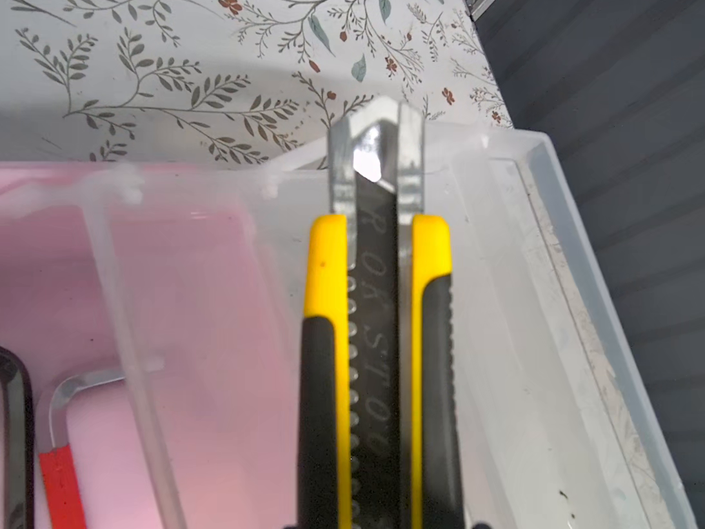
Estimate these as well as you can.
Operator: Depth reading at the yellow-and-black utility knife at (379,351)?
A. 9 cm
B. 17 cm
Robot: A
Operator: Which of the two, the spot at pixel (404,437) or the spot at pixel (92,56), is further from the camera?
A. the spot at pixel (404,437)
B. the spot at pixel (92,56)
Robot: B
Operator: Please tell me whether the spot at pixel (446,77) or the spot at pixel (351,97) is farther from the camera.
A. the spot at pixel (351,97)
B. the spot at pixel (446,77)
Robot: B
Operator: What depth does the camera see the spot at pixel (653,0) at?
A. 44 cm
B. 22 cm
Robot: A
